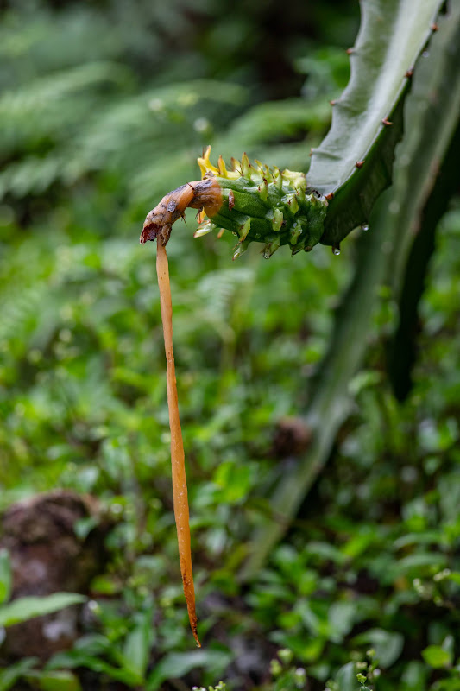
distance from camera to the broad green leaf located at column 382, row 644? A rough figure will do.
27 in
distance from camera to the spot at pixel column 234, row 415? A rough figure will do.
35 in
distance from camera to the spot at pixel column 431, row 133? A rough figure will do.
30 in
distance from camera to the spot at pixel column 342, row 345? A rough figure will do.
34 in
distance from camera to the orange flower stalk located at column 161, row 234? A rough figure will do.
21 in
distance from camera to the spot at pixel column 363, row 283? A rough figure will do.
34 in
